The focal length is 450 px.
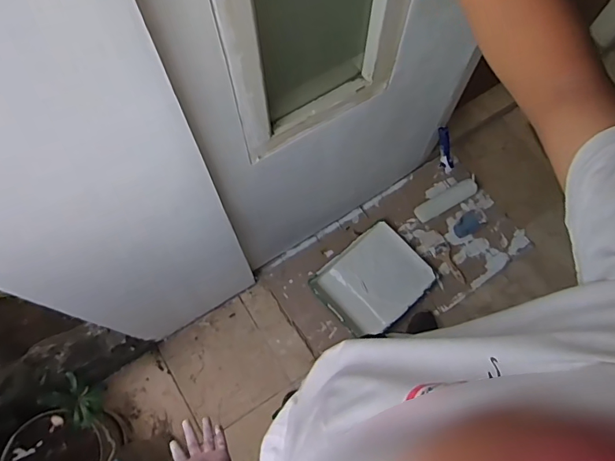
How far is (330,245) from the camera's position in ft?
5.062

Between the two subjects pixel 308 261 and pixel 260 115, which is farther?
pixel 308 261

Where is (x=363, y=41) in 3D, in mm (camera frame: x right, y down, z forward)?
(104, -347, 837)

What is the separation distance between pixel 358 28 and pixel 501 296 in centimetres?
103.7

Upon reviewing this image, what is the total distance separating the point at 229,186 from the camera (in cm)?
91.9

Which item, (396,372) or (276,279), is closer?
(396,372)

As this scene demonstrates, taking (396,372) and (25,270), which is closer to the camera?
(396,372)

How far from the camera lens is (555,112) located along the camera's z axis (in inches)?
13.27

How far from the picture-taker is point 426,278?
1.455 m

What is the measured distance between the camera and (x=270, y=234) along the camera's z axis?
149.3 cm

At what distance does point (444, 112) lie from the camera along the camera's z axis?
53.32 inches

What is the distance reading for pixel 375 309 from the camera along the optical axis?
144.2 cm

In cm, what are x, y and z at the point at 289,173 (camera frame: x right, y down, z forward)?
(-5.6, -17.7, 140.0)

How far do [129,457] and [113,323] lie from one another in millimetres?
446

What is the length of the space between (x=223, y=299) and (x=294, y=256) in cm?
28.4

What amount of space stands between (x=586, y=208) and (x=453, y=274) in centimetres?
125.3

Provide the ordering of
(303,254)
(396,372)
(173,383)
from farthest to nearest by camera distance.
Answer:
(303,254) > (173,383) > (396,372)

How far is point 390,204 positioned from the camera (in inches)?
61.83

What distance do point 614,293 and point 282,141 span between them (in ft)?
2.388

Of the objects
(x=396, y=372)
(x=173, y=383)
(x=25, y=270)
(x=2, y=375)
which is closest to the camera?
(x=396, y=372)

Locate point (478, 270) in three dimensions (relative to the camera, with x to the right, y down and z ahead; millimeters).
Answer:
(567, 133, 1504)

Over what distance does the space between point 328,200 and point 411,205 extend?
0.983 ft

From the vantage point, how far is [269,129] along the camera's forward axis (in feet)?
2.780
